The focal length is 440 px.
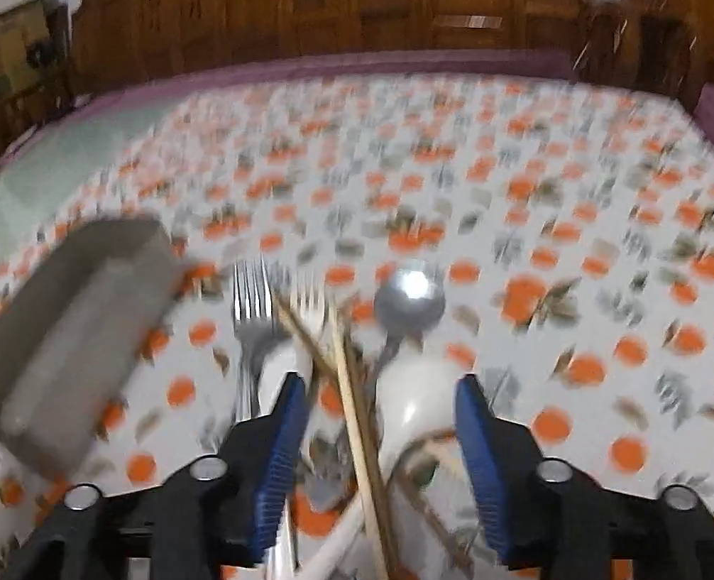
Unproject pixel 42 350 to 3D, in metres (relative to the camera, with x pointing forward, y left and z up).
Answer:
(0.300, 0.268, -0.053)

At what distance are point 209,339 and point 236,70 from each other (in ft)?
4.262

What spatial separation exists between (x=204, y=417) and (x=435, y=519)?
0.143 metres

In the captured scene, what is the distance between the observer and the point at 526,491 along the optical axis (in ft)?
0.239

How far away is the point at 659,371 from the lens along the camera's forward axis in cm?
21.1

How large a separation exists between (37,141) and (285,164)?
0.880 m

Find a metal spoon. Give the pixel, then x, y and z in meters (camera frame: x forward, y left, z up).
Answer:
(409, 301), at (0.263, -0.031, -0.007)

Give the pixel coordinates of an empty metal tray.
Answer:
(64,340)

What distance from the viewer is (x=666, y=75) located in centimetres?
61.8

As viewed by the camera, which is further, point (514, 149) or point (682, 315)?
point (514, 149)

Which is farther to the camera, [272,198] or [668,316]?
[272,198]

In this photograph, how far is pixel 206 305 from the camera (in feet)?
1.022

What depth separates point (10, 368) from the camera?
27.1cm

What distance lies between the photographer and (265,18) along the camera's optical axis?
1.223 m

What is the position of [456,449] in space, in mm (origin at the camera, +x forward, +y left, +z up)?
(206, -49, -80)

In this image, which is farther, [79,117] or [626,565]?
[79,117]

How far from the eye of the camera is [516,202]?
347 millimetres

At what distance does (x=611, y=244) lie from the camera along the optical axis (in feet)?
0.967

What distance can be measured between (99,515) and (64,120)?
1.904 metres
